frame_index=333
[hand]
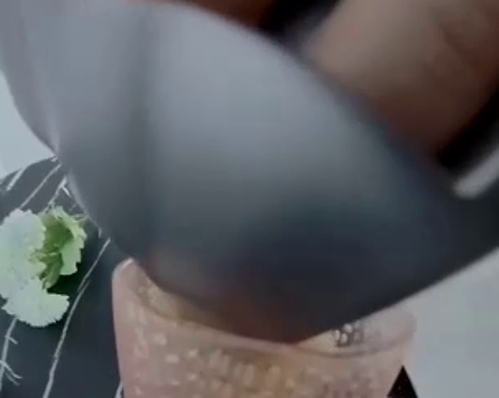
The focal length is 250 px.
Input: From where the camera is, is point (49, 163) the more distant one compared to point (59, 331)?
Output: yes
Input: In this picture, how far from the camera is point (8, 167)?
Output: approx. 518 mm
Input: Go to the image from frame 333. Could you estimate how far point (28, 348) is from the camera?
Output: approx. 194 mm
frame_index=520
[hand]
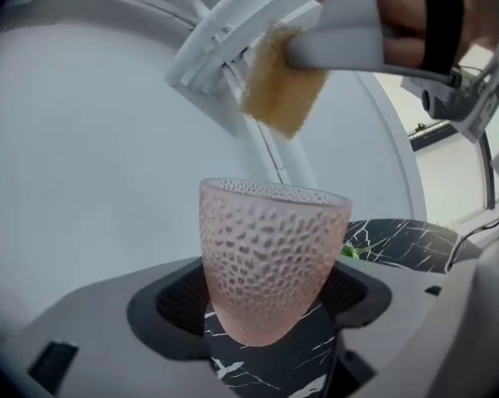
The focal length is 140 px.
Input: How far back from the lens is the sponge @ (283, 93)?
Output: approx. 90 mm
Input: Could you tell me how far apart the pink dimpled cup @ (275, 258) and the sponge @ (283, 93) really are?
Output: approx. 116 mm
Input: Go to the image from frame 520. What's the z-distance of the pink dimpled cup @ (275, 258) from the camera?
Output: approx. 65 mm
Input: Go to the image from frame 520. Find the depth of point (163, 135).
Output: approx. 671 mm
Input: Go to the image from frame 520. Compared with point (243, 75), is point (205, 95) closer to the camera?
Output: no
